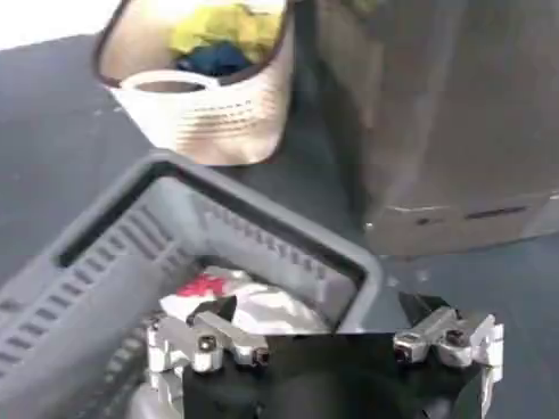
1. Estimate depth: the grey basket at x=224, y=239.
480 millimeters
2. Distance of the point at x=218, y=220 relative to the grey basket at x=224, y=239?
43 millimeters
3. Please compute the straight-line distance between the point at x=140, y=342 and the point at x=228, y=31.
552 millimeters
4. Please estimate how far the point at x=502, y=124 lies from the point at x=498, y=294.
301 millimeters
